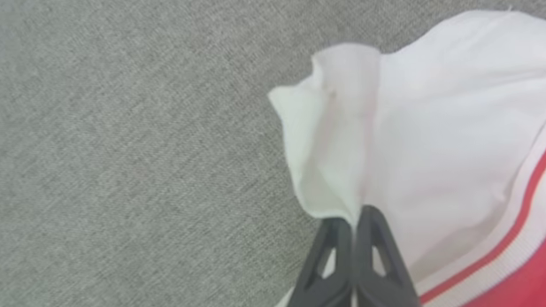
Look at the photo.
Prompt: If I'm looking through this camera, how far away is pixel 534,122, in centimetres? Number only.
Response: 14.1

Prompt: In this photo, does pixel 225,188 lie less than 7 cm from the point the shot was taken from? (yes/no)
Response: No

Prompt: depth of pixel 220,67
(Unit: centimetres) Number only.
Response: 17.9

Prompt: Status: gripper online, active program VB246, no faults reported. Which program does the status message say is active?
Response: VB246

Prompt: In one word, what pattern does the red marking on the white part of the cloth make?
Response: Stripe

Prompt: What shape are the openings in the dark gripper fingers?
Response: Roughly triangular

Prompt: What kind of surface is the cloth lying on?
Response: A grey, fabric-like surface

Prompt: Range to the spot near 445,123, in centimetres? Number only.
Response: 14.8

